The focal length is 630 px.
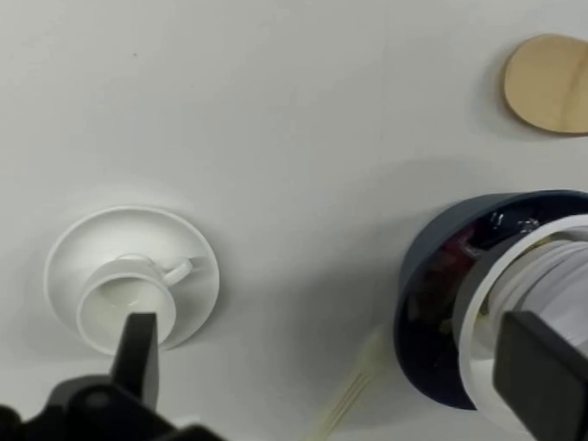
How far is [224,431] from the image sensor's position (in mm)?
523

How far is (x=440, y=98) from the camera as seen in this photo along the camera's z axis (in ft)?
1.420

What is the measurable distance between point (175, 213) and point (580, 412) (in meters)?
0.328

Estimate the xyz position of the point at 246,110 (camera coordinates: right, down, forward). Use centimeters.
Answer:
(-3.1, -7.0, 40.6)

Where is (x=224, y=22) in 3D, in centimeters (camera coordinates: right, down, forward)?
(-4.2, -11.7, 38.1)

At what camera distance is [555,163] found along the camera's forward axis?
0.473 metres

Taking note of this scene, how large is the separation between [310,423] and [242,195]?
8.78 inches

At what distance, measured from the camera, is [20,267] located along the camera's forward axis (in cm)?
41.8

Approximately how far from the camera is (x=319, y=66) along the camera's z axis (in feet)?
1.330

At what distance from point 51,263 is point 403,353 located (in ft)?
0.813

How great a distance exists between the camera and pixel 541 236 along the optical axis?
403 millimetres

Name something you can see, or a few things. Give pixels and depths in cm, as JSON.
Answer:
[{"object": "white bowl", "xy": [475, 381], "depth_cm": 43.0}, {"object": "mug", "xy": [105, 313], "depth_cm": 43.8}]

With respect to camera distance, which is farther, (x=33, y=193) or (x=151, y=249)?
(x=151, y=249)

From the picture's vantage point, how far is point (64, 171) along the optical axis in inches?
15.59

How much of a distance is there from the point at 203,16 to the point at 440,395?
30.1cm

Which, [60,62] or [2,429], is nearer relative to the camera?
[2,429]

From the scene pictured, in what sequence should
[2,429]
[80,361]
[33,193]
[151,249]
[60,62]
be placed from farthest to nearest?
[80,361] > [151,249] > [33,193] > [60,62] > [2,429]

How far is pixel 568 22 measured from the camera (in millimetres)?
430
